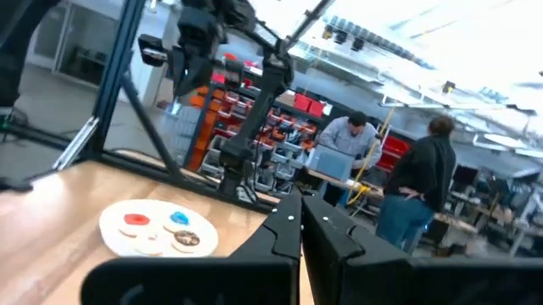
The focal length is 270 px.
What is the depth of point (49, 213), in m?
0.421
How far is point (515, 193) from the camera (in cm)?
403.5
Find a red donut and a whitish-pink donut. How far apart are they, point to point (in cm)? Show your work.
Red donut: at (136, 221), depth ≈ 44.9 cm
Whitish-pink donut: at (152, 242), depth ≈ 42.2 cm
Offset across the image ≈ 4.7 cm
Depth offset = 44.9 - 42.2 = 2.7 cm
Straight-line distance = sqrt(offset across the image^2 + depth offset^2) = sqrt(4.7^2 + 2.7^2) = 5.4 cm
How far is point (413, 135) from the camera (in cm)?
463.6
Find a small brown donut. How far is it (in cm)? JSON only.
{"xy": [187, 240], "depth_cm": 46.3}
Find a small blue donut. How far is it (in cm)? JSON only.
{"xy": [177, 218], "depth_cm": 51.9}
